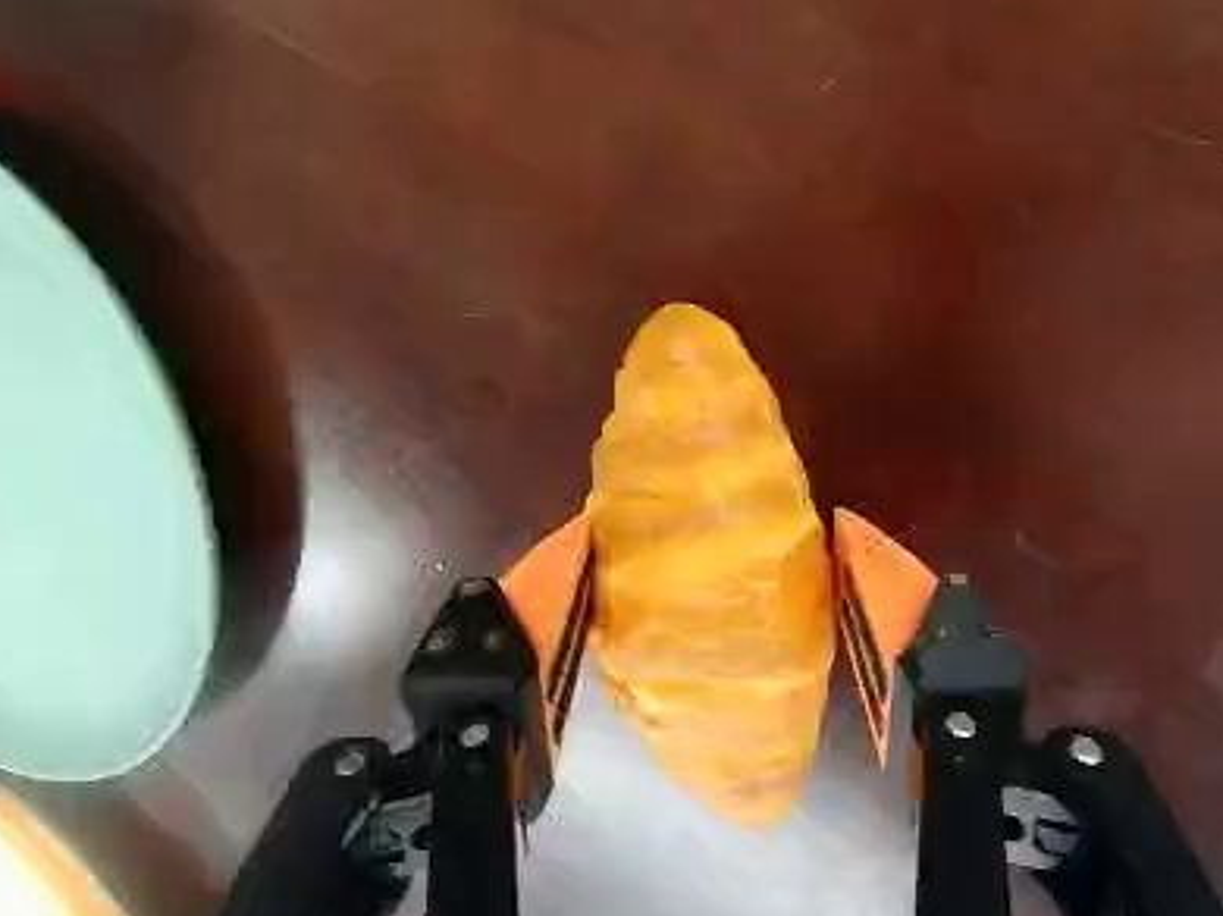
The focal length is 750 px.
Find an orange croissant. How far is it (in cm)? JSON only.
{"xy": [707, 531], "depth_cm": 16.5}
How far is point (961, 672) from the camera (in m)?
0.129
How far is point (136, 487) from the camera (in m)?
0.246
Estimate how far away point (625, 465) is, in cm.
17.1
